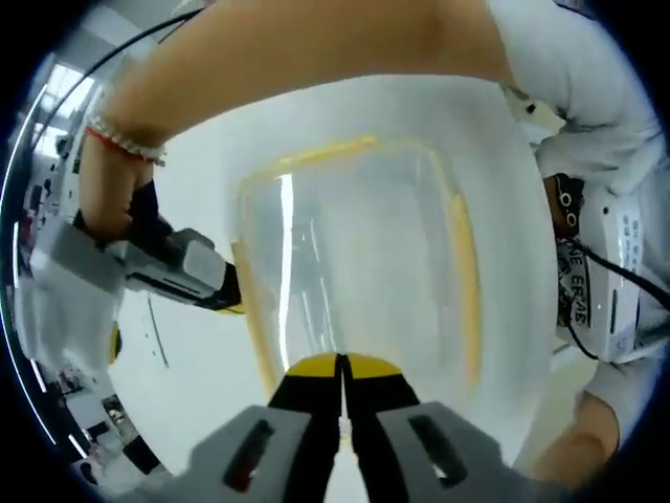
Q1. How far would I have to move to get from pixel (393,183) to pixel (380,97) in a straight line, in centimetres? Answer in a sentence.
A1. The distance from pixel (393,183) to pixel (380,97) is 10.1 cm.

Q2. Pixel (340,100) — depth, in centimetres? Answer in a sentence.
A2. Pixel (340,100) has a depth from the camera of 19.8 cm.

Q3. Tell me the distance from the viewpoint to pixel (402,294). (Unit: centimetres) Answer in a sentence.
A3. Pixel (402,294) lies at roughly 18.9 cm from the camera.

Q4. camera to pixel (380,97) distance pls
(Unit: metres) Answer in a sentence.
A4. Measured from the camera, pixel (380,97) is 0.191 m away.

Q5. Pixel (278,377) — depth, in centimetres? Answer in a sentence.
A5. The camera is separated from pixel (278,377) by 21.2 cm.

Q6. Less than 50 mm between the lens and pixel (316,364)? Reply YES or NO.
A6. NO

